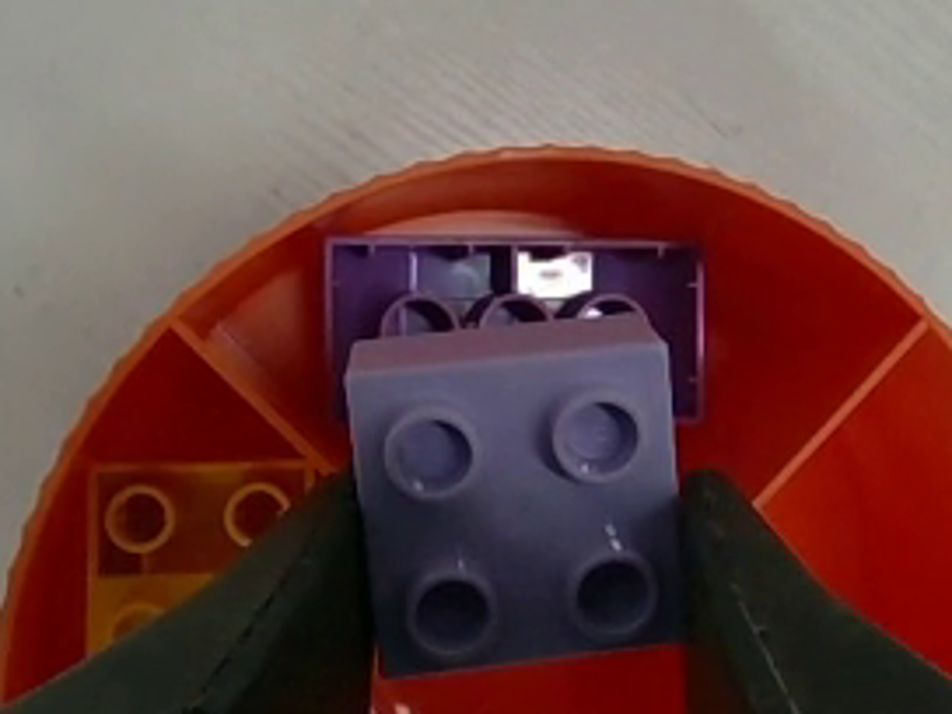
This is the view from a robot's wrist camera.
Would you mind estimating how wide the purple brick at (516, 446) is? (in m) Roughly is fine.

Approx. 0.03 m.

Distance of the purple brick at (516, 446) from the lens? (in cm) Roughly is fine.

Approx. 13 cm.

